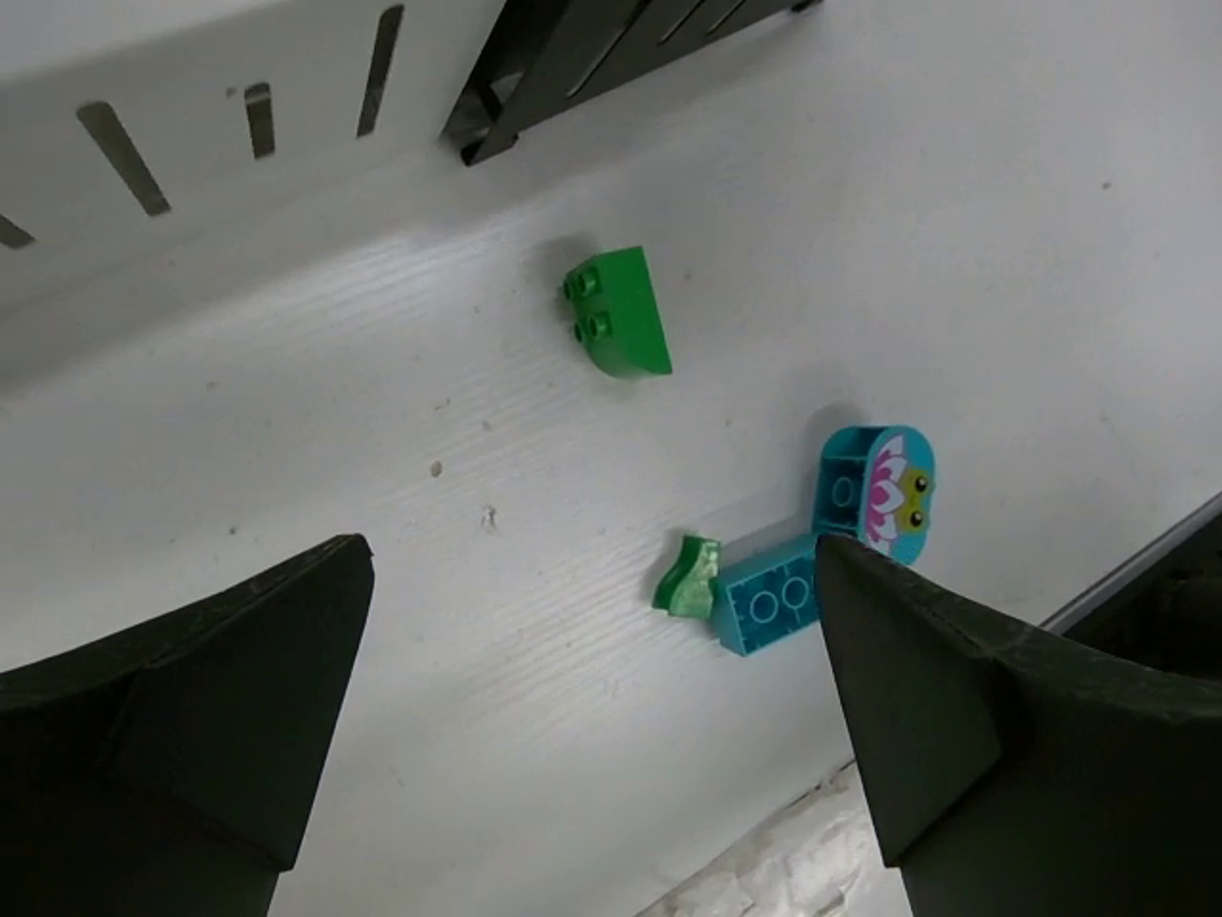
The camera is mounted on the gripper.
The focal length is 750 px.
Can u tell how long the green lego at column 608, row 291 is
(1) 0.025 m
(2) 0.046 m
2
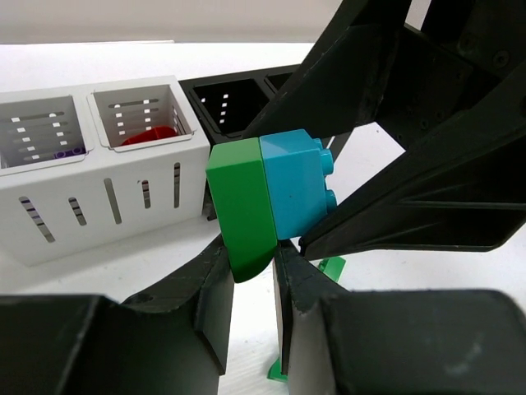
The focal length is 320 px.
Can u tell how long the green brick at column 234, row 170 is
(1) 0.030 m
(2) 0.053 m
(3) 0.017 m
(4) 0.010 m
2
